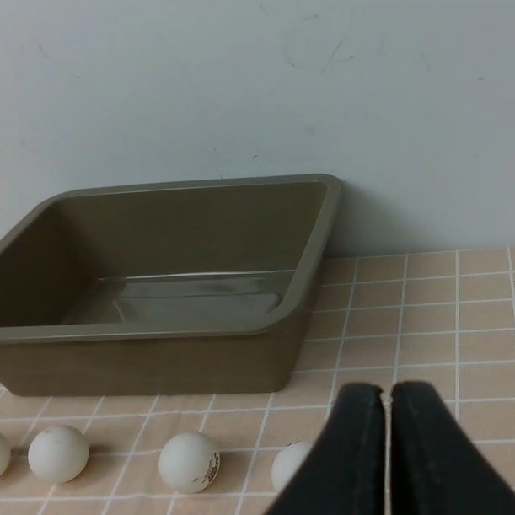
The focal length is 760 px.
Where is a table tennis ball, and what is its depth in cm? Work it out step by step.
Location: (191, 451)
Edges: (168, 441), (210, 482)
Size in pixels = √((210 - 168)² + (482 - 441)²) = 59 px
Actual size ≈ 3.9 cm
Distance from the camera = focal length · actual size / size in pixels = 760 · 3.9 / 59 = 50.2 cm
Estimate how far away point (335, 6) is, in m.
0.620
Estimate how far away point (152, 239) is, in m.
0.747
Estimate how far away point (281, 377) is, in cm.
58.4
